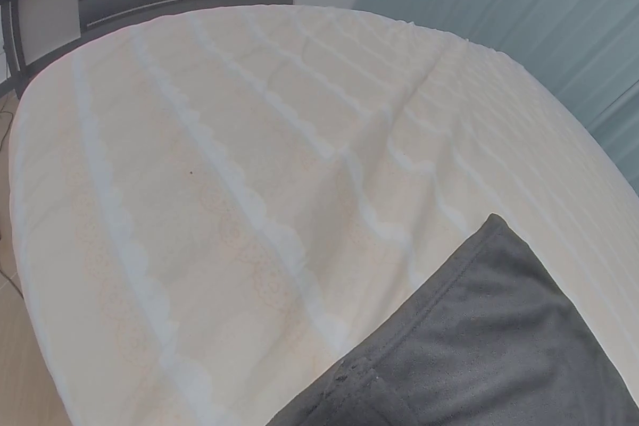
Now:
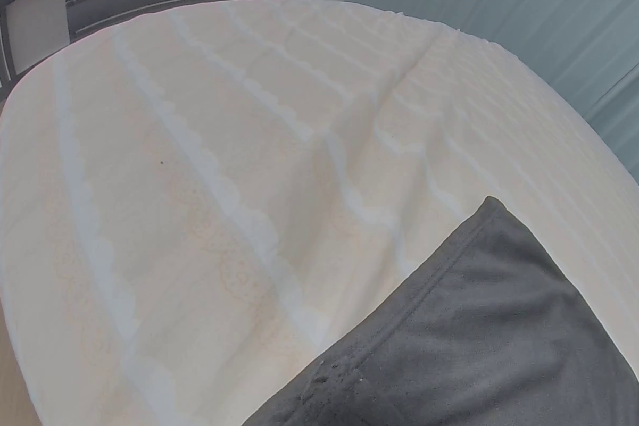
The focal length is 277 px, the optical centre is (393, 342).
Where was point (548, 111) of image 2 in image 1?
[552, 124]
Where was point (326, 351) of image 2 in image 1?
[346, 354]
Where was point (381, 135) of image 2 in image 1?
[393, 152]
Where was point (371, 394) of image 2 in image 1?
[385, 393]
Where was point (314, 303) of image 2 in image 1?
[335, 311]
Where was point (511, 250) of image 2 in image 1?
[510, 265]
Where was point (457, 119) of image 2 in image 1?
[464, 136]
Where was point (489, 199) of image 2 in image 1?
[492, 216]
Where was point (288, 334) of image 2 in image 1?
[312, 338]
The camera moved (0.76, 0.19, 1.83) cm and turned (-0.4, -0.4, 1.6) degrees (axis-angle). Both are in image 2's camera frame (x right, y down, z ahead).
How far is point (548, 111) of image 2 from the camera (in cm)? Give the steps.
In image 1: (552, 124)
Lens distortion: too large to triangulate
Depth by eye ≈ 49.1 cm
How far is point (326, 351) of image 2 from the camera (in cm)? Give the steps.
In image 1: (346, 354)
Lens distortion: small
Corrected for the turn = (346, 354) rotated by (0.4, 0.4, -1.6) degrees = (348, 353)
Parallax in x = 348 - 326 = 22 px
Pixels from centre = 348 - 393 = -45 px
Depth = (focal length * move right - pixels from centre * move ahead) / parallax = (277 * 0.76 - (-45) * 1.83) / 22 = (210.52 - (-82.35)) / 22 = 292.87 / 22 = 13.3 cm
